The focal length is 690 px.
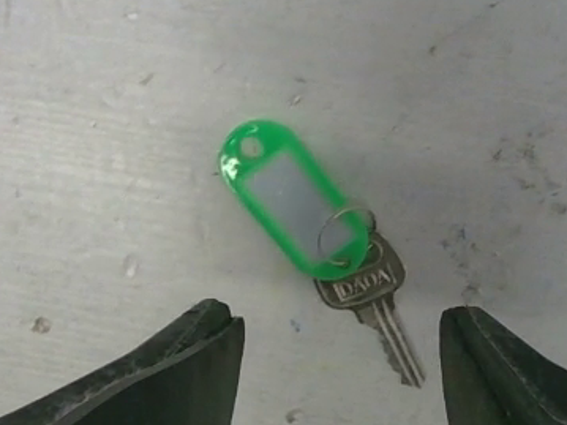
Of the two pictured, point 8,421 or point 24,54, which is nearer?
point 8,421

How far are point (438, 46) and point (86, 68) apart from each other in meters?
0.09

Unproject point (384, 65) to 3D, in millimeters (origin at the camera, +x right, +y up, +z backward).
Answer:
(26, 37, -170)

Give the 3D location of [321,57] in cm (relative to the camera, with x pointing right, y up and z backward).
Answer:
(1.0, 3.8, -17.0)

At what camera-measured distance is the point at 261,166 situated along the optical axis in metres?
0.18

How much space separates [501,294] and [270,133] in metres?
0.08

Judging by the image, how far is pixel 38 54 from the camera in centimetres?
17.3

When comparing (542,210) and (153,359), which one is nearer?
(153,359)

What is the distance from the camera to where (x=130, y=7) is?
0.17 metres

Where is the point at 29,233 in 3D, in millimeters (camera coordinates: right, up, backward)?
(-67, -6, -190)

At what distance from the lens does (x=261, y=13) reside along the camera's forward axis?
0.17 m

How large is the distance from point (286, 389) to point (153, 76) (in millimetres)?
98

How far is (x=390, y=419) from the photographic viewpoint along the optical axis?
20.8 cm

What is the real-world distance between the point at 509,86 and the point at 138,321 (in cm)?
12.0

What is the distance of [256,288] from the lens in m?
0.19

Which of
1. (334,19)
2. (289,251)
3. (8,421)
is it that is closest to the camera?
(8,421)

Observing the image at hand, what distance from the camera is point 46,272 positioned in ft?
0.64

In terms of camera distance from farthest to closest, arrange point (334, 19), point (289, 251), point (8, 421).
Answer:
1. point (289, 251)
2. point (334, 19)
3. point (8, 421)

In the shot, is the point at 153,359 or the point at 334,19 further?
the point at 334,19

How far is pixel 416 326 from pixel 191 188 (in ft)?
0.24

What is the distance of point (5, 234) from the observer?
0.19 m

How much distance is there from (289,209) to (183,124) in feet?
0.12

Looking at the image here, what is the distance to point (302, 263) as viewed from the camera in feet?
0.62
